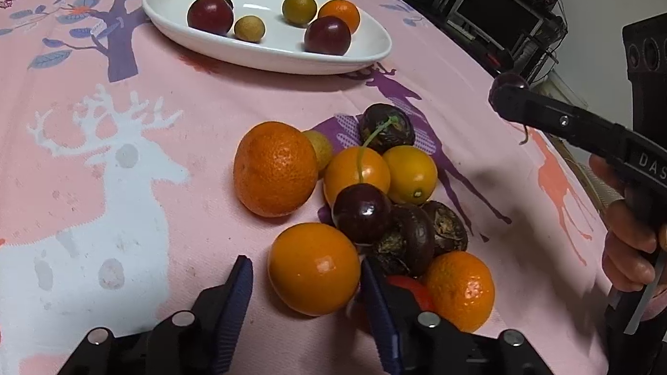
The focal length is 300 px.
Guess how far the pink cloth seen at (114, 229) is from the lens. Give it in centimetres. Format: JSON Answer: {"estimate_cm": 11.4}
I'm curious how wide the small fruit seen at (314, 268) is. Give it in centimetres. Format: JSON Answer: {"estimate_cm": 3.5}
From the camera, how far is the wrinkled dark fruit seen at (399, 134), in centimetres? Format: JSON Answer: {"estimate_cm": 19.3}
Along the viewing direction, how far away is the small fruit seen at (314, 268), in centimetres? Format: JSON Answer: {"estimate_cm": 10.3}
